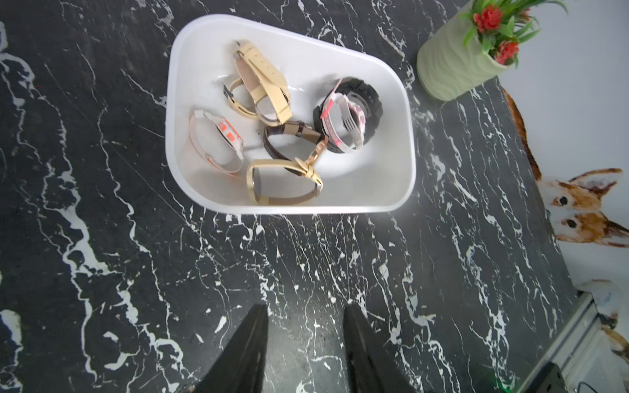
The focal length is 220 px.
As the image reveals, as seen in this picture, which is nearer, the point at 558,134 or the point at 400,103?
the point at 400,103

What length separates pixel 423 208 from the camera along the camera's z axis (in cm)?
32.6

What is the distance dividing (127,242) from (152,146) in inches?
3.39

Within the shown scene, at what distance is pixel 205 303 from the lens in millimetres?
210

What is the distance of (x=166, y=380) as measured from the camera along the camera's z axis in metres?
0.191

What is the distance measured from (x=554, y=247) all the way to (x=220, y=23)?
0.655m

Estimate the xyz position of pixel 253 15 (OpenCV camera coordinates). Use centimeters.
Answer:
(-6.7, -20.1, 26.9)

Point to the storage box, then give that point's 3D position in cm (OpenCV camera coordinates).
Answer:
(391, 190), at (9.6, -0.1, 25.2)

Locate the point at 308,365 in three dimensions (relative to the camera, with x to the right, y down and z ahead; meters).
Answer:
(0.001, 0.175, 0.235)

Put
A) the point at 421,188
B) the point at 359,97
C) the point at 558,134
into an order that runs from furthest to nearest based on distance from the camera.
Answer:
the point at 558,134
the point at 421,188
the point at 359,97

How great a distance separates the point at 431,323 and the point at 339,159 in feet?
0.804

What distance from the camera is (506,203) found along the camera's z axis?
1.306ft

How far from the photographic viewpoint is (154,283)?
198mm

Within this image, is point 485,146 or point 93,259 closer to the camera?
point 93,259

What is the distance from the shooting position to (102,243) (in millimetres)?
189

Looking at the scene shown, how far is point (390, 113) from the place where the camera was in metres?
0.266

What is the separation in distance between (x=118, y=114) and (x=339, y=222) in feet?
0.818

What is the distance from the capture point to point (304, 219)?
258 mm
